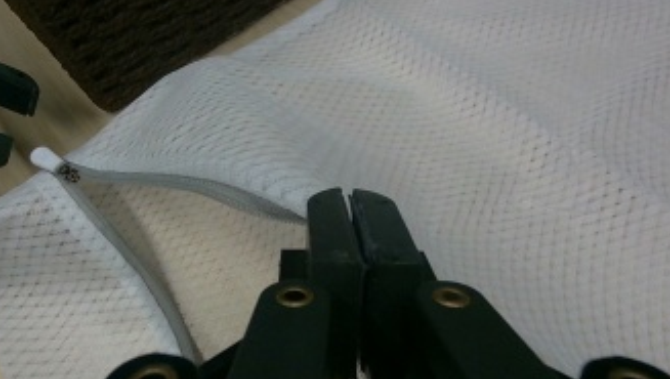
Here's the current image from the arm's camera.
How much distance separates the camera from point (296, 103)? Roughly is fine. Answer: Roughly 11 inches.
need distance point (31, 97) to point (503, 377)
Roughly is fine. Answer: Roughly 11 inches.
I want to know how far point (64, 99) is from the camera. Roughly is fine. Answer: Roughly 12 inches.
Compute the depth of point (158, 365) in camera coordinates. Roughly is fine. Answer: Roughly 2 inches.
